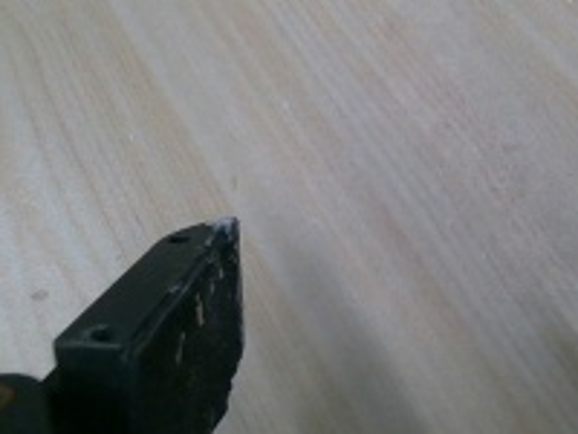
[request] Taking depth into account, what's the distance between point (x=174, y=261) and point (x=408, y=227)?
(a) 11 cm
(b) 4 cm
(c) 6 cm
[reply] (c)
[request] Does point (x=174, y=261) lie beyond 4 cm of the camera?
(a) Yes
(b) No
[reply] (a)
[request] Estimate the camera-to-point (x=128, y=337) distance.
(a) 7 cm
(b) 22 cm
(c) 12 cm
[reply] (a)
